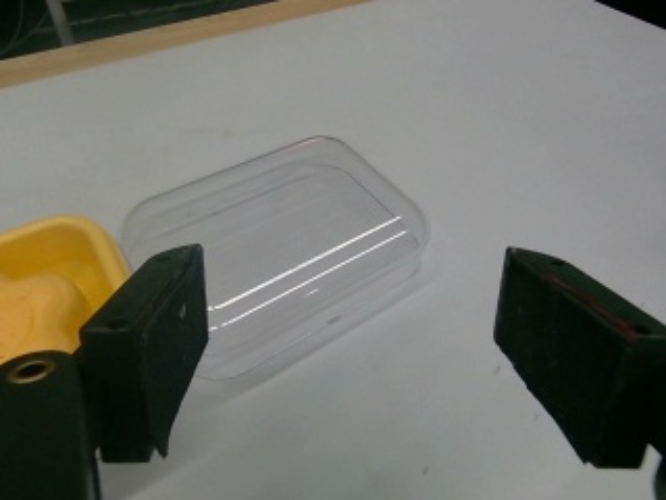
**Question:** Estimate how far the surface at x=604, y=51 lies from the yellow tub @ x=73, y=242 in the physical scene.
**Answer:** It's about 44.6 centimetres.

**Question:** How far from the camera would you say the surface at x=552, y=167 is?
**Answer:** Close to 28.9 centimetres.

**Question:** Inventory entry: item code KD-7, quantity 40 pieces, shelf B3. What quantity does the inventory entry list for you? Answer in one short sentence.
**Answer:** The entry lists 40 pieces.

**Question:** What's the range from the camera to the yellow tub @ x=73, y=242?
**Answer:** Around 18.0 centimetres.

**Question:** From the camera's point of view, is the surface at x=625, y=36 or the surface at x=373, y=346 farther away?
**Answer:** The surface at x=625, y=36, by depth.

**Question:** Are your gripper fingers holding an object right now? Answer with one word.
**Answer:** No

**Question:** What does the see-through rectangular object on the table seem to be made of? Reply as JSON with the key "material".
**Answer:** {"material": "plastic"}

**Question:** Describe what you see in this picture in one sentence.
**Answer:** My two dark gripper fingers are over a pale tabletop that holds a clear, shallow plastic container or lid, with part of a yellow container at the left.

